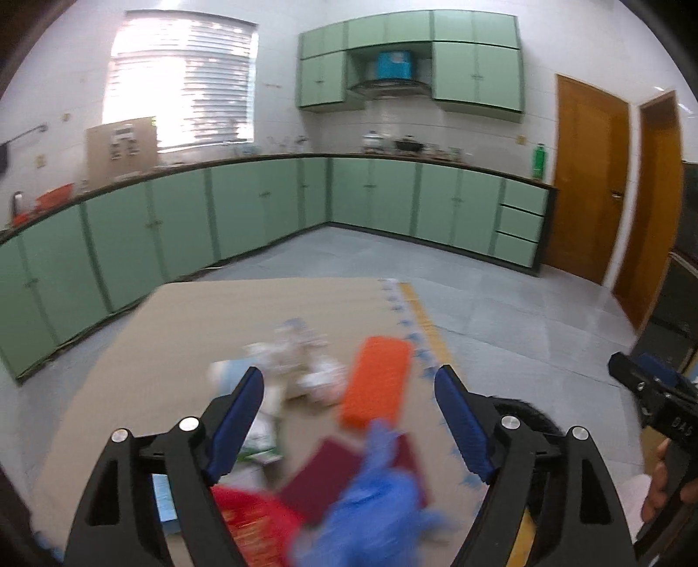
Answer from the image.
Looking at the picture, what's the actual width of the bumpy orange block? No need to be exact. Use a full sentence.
The breadth of the bumpy orange block is about 6 centimetres.
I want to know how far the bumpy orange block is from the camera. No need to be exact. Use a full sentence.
In this image, the depth of the bumpy orange block is roughly 27 centimetres.
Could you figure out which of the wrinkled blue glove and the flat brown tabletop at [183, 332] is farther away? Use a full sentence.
From the camera's viewpoint, the farther of the wrinkled blue glove and the flat brown tabletop is the flat brown tabletop.
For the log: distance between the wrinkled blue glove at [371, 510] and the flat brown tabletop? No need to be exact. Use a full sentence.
The wrinkled blue glove and the flat brown tabletop are 38 centimetres apart.
